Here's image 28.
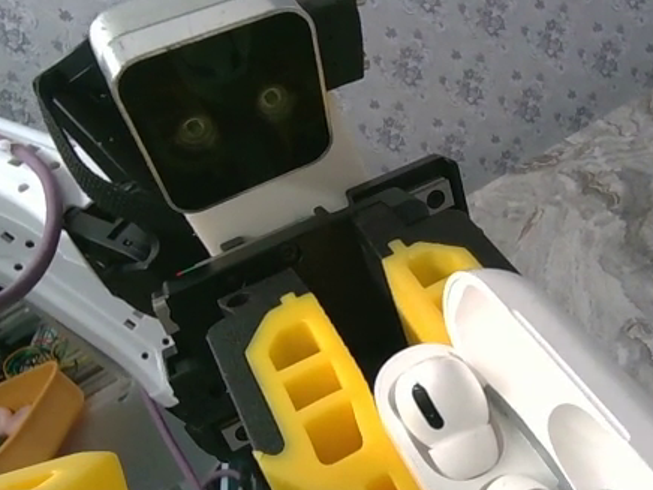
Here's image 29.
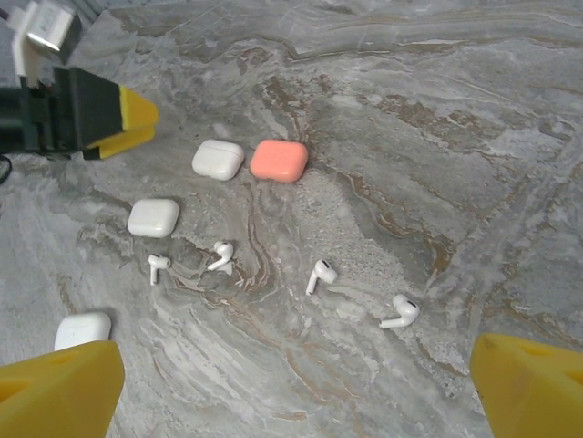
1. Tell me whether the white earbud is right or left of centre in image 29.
right
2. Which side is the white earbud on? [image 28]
right
